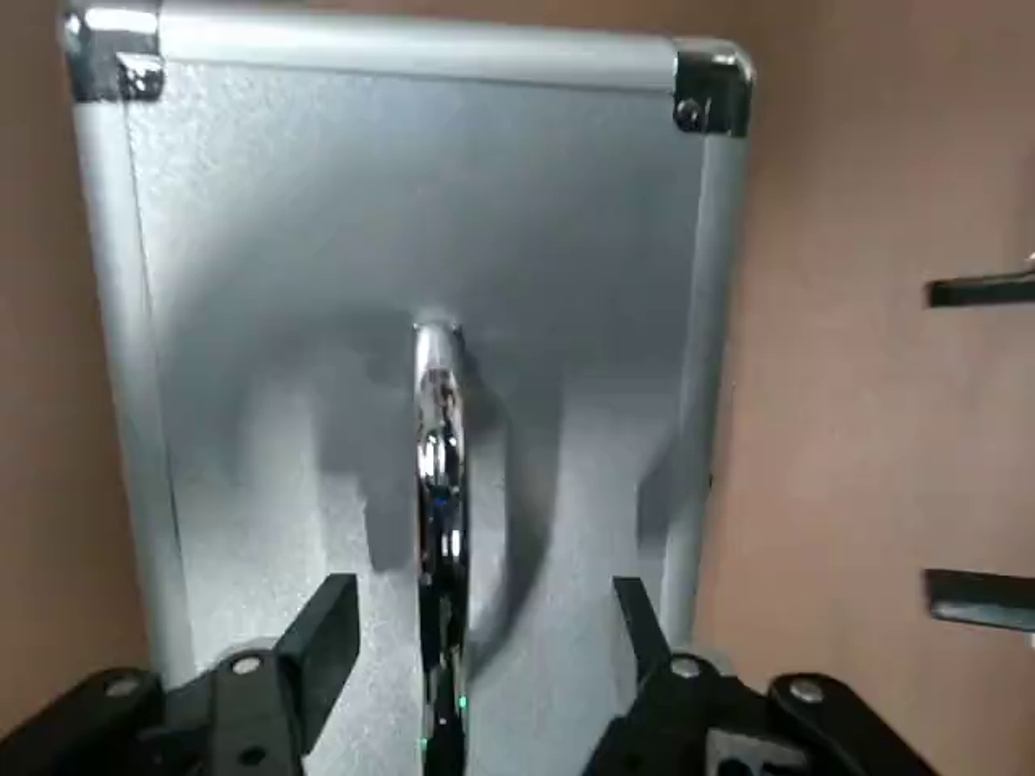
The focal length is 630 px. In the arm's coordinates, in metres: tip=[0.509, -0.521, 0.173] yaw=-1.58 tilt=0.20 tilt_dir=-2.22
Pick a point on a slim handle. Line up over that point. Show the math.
Slim handle: at (437, 471)
Spot straight below the gripper: (483, 576)
Error right in the picture: about -0.011 m
Error up in the picture: about 0.043 m
Picture right, in the arm's axes = (cos(yaw), sin(yaw)) = (cos(-1.58), sin(-1.58)) = (-0.009, -1.000)
Picture up, in the arm's axes = (-sin(yaw), cos(yaw)) = (1.000, -0.009)
Move = error right * picture right + error up * picture up = -0.011 * (-0.009, -1.000) + 0.043 * (1.000, -0.009) = (0.043, 0.011) m
New position = tip + move = (0.509, -0.521) + (0.043, 0.011) = (0.552, -0.510) m
Length of the move = sqrt(0.043^2 + 0.011^2) = 0.044 m
Lined up to begin with (within 0.02 m)? 0.044 >= 0.02, so no
